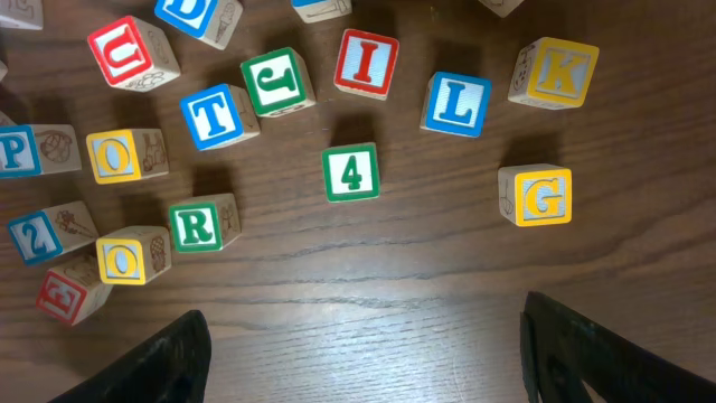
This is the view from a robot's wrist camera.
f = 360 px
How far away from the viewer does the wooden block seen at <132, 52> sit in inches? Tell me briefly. 7.9 inches.
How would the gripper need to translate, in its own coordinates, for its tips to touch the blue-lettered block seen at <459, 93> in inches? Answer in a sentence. Move the gripper 2.1 inches to the right, 1.7 inches up and 4.9 inches forward.
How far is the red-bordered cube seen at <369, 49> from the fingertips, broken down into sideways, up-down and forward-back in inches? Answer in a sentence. It's 0.3 inches to the right, 2.5 inches up and 5.3 inches forward.
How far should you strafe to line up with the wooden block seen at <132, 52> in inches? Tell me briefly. Probably 4.9 inches to the left.
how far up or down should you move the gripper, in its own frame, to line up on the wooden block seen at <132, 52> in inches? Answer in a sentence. The wooden block seen at <132, 52> is 2.5 inches up.
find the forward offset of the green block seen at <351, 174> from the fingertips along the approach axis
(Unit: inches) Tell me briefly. About 4.7 inches, forward only.
